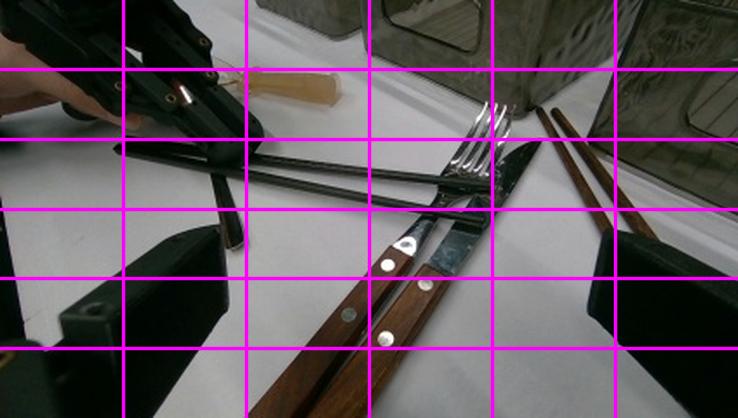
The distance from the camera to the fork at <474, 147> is 205 mm.
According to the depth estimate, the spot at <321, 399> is 125 mm from the camera.
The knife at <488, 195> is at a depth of 184 mm.
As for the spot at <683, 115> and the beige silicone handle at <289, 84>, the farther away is the beige silicone handle at <289, 84>.
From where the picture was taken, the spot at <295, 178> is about 210 mm away.
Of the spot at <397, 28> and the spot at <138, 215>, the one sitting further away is the spot at <397, 28>.
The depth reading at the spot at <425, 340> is 146 mm.
